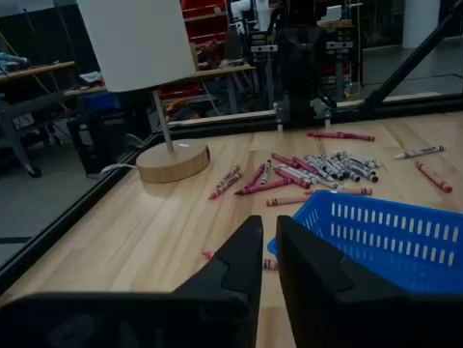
Move the end effector until it points at the blue basket at (419,245) — how far in each direction, sideways and vertical?

15.6 cm right, then 10.8 cm down

How far is it, along the gripper's heading, from the fingertips to the blue basket at (419,245)?

16.3 cm

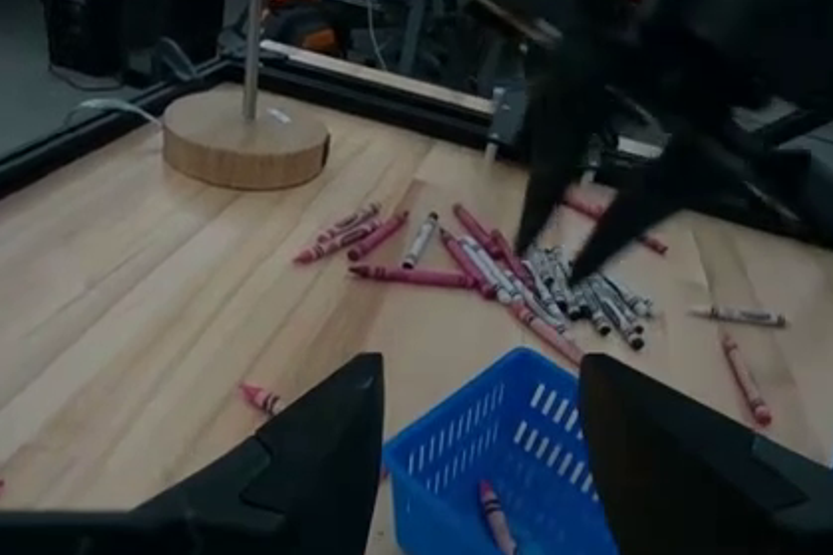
Move the end effector until it points at the blue basket at (498,436) — how far in each direction, sideways and vertical?

2.3 cm right, then 13.8 cm down

How far is it, along the gripper's heading, from the fingertips to the blue basket at (498,436)?

19.0 cm

